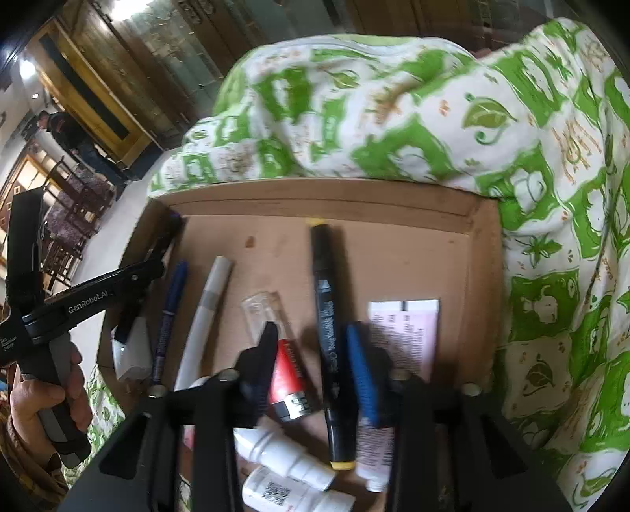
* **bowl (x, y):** not found
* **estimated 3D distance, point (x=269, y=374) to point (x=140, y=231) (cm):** 22.5
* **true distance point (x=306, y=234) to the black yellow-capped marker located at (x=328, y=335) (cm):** 7.7
